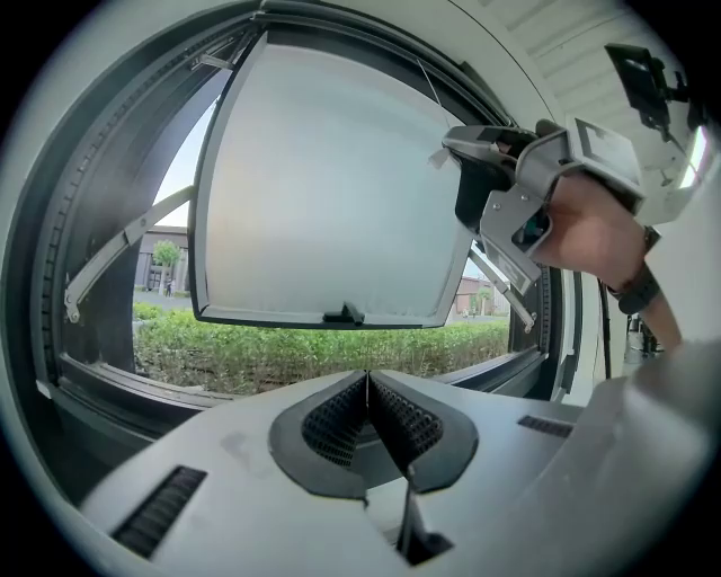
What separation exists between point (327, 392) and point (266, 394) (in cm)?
3.1

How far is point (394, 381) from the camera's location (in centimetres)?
9.0

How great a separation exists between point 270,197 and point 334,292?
28.0 centimetres

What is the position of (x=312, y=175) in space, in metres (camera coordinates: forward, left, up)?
(0.349, 0.122, 0.261)

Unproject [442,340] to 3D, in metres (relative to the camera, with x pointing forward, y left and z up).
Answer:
(1.618, -0.792, -0.558)

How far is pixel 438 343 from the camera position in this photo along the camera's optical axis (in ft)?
5.258

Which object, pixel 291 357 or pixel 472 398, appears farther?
pixel 291 357

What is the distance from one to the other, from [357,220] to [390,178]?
0.498 feet

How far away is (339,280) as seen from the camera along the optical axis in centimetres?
44.9

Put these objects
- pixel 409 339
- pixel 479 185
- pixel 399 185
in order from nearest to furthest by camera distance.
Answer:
pixel 479 185
pixel 399 185
pixel 409 339

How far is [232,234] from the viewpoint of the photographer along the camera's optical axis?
32.4 cm

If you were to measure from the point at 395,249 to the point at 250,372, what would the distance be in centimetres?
131.6

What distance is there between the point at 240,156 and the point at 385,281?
494mm

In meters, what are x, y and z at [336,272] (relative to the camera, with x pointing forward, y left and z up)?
(0.441, 0.075, 0.038)

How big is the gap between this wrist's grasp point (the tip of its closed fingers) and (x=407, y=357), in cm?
154.7

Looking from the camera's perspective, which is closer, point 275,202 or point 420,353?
point 275,202

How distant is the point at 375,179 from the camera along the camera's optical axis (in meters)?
0.405

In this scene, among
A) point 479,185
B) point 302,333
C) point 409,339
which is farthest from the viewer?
point 409,339

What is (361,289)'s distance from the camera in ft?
1.572

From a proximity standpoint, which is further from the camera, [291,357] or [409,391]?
[291,357]

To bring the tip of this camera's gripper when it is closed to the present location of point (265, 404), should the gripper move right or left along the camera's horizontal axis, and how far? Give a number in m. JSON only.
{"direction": "left", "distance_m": 0.054}

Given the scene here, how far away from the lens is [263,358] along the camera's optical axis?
1052 mm

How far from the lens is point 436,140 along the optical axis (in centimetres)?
42.0

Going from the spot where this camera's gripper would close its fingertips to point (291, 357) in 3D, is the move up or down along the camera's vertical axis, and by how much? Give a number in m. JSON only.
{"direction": "down", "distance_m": 0.454}

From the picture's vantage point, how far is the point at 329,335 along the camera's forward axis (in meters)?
1.139

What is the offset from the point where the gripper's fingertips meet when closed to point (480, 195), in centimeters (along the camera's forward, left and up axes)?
(3.1, -10.9, 14.6)

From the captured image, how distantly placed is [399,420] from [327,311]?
0.403 meters
